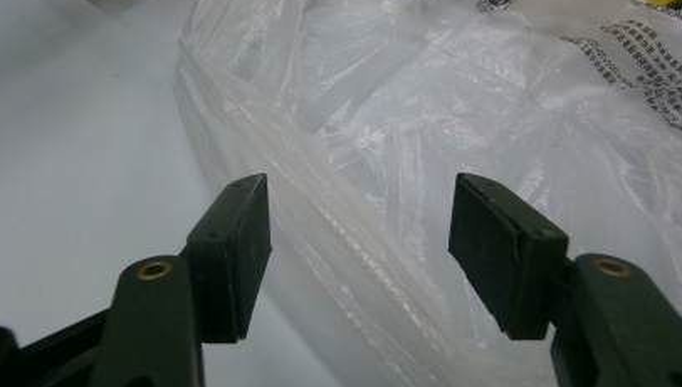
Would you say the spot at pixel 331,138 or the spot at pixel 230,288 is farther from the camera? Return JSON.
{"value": "spot at pixel 331,138"}
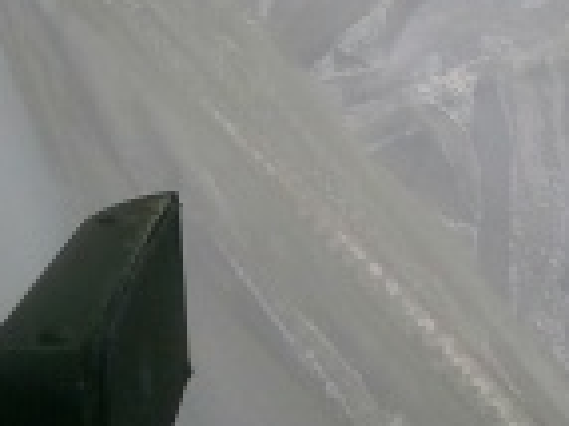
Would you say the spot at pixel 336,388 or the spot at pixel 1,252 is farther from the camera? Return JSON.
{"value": "spot at pixel 1,252"}
